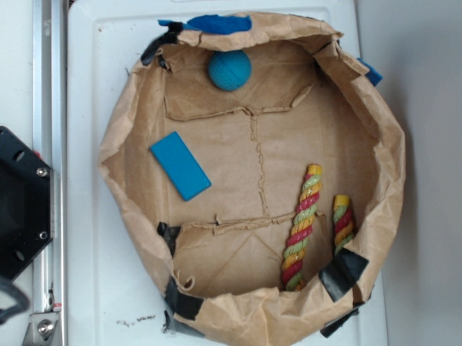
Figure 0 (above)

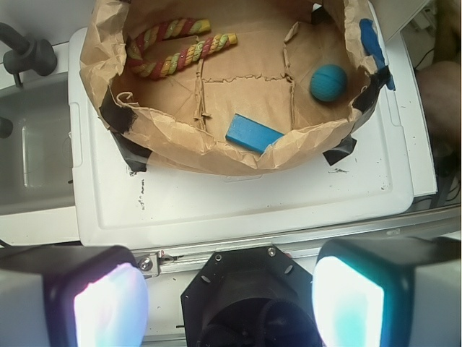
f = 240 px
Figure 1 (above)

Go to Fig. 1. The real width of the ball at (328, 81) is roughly 0.04 meters.
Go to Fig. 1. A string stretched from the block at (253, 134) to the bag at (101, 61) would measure 0.16 meters.
